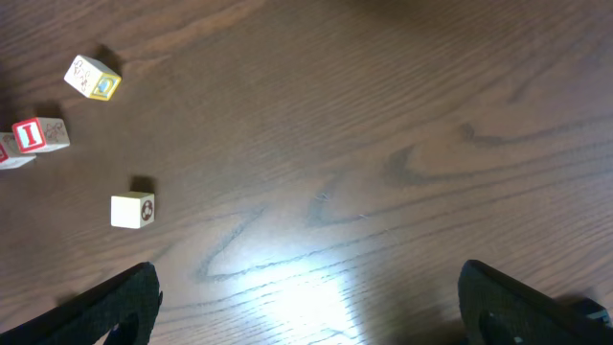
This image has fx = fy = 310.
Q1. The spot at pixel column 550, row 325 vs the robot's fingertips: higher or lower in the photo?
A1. Lower

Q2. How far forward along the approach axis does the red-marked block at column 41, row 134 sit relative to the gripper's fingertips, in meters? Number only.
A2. 0.219

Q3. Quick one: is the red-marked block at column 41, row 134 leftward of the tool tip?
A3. Yes

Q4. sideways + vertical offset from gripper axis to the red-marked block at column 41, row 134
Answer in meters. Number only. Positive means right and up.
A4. [-0.262, -0.023]

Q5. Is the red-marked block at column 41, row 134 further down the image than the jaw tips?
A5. No

